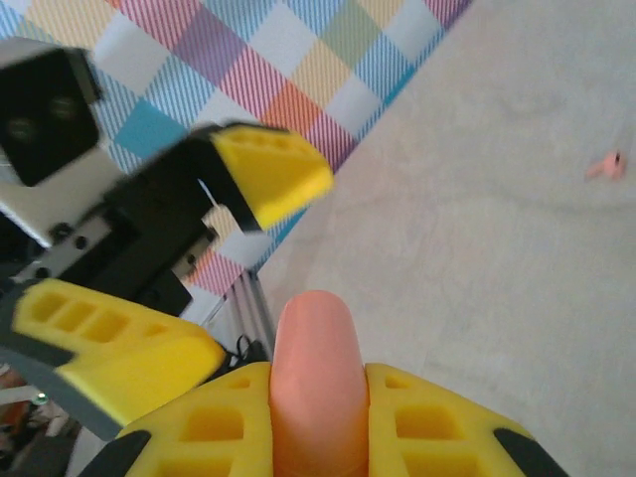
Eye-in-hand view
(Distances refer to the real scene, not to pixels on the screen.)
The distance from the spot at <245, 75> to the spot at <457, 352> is 54.8 centimeters.
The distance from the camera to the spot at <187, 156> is 20.7 centimeters.
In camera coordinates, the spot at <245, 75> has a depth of 66.3 centimeters.
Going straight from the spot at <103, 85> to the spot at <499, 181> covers 59.2 centimeters.
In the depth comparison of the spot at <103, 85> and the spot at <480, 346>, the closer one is the spot at <480, 346>.
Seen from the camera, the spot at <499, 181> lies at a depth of 43.3 centimeters.
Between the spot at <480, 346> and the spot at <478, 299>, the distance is 4.7 centimeters.
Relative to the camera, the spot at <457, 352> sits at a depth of 37.1 centimeters.
